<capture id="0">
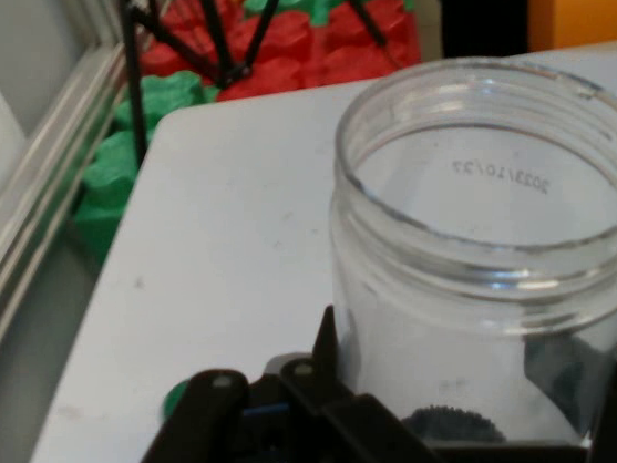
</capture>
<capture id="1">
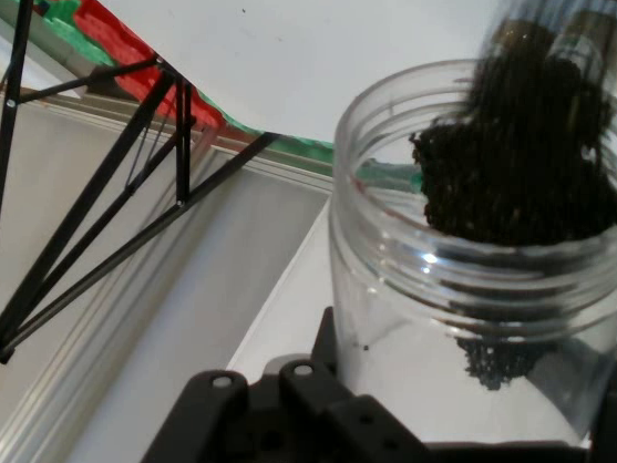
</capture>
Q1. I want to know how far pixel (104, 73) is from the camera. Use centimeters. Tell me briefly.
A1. From the lens, pixel (104, 73) is about 89.6cm away.

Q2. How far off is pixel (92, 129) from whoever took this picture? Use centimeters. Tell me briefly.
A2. In camera coordinates, pixel (92, 129) has a depth of 173.3cm.

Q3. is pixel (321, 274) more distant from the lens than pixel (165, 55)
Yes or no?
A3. yes

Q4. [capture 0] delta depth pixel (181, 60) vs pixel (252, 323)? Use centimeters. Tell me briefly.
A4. The depth of pixel (181, 60) exceeds that of pixel (252, 323) by 51.2cm.

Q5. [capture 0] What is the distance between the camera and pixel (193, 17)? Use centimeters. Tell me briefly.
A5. The camera is separated from pixel (193, 17) by 113.9cm.

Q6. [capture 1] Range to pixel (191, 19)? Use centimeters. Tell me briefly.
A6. Seen from the camera, pixel (191, 19) lies at a depth of 60.7cm.

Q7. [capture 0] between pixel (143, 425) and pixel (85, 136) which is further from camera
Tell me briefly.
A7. Checking pixel (143, 425) against pixel (85, 136), the farther from the camera turns out to be pixel (85, 136).

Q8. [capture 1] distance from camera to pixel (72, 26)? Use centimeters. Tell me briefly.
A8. Pixel (72, 26) appears at a camera distance of 108.3cm.

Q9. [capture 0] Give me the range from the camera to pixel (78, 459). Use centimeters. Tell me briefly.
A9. Along the camera's viewing axis, pixel (78, 459) is 46.0cm out.

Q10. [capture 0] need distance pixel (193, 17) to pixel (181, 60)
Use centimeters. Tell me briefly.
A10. The Euclidean distance from pixel (193, 17) to pixel (181, 60) measures 14.6cm.

